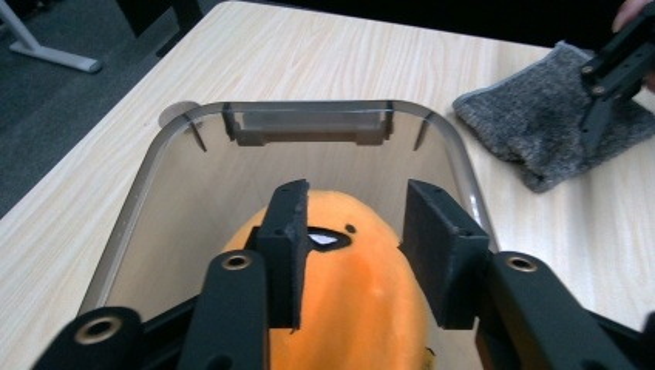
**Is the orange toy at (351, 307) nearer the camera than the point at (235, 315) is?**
no

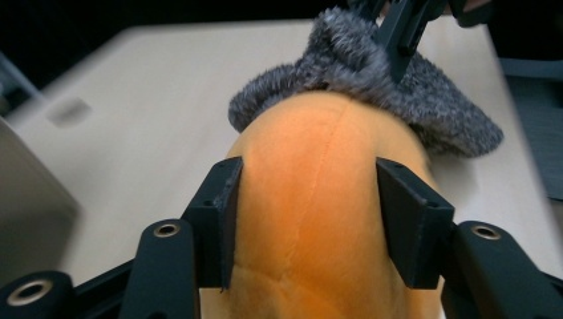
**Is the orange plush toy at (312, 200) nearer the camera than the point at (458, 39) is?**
yes

